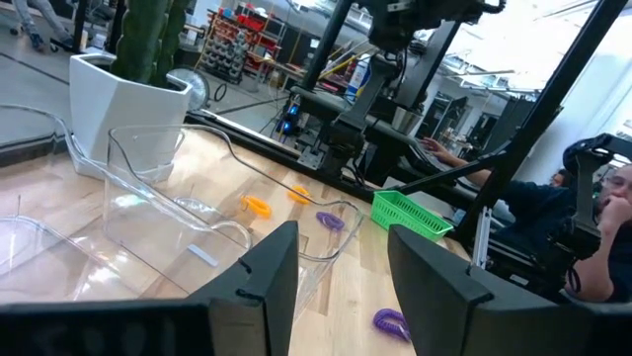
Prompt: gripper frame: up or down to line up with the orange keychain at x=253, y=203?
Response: down

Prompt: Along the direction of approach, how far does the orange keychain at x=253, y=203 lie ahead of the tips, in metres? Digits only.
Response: 0.316

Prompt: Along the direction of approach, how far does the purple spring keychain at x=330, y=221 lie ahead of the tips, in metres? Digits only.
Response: 0.358

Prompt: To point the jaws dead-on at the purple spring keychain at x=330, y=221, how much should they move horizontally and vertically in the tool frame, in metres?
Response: right: 0.007; down: 0.177

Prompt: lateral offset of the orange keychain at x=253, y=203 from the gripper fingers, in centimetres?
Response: left: 10.3

